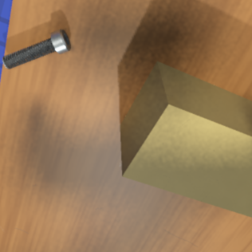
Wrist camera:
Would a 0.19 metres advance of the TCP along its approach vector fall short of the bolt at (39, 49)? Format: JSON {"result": false}
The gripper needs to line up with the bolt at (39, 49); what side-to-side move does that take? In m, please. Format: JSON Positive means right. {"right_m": -0.05}
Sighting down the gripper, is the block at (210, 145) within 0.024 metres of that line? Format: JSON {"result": false}
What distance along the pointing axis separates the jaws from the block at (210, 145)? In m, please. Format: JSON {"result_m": 0.04}
